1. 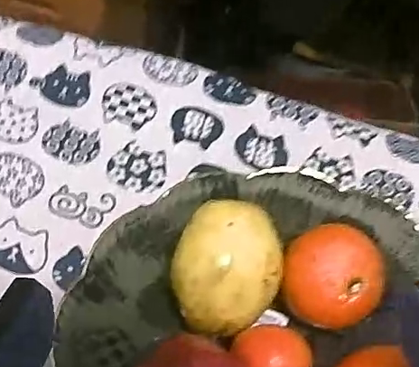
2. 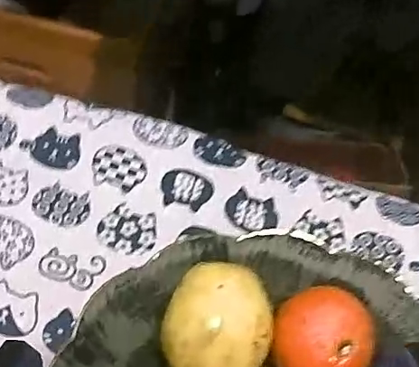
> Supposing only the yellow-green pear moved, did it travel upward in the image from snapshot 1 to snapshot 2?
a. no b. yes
a. no
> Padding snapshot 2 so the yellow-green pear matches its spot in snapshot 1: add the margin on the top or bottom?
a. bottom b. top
a. bottom
